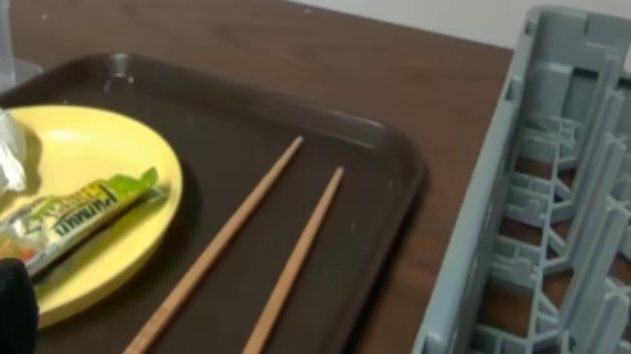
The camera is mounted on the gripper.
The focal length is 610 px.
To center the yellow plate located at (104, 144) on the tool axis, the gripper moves 14.8 cm to the left and 13.1 cm down.
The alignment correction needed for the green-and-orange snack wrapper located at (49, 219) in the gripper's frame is 14.9 cm to the left and 13.0 cm down.
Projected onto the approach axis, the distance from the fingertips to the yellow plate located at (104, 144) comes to 28.1 cm.
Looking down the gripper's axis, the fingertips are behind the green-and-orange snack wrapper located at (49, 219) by 19.7 cm.
